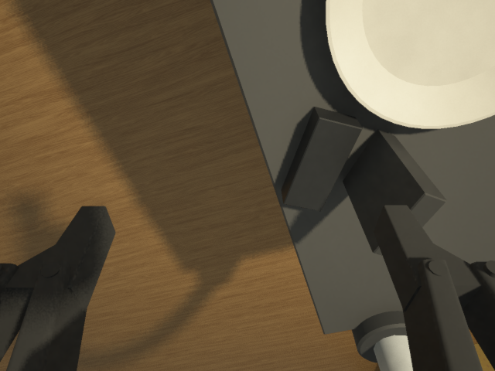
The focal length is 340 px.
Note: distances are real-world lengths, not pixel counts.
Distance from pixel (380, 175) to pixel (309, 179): 54 mm
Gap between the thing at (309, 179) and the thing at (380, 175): 16 mm
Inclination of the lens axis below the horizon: 55°
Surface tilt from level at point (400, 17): 0°
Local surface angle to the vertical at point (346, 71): 54°
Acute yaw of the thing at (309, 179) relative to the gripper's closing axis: 75°
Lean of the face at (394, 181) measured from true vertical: 0°
